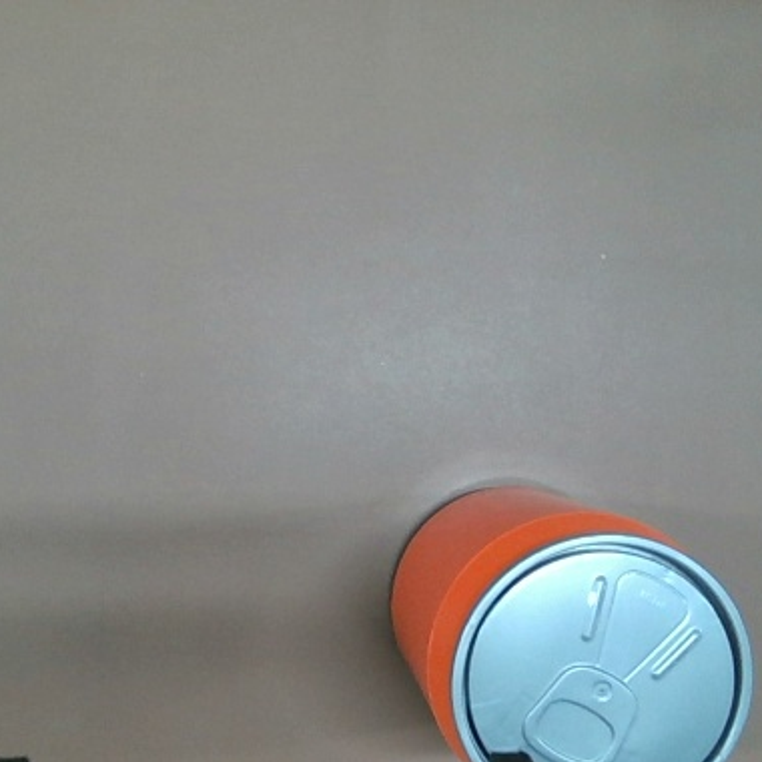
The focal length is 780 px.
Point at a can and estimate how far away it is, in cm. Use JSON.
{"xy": [564, 640], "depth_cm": 41.8}
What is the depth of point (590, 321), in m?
0.602
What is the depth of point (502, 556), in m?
0.435
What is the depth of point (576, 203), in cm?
59.4
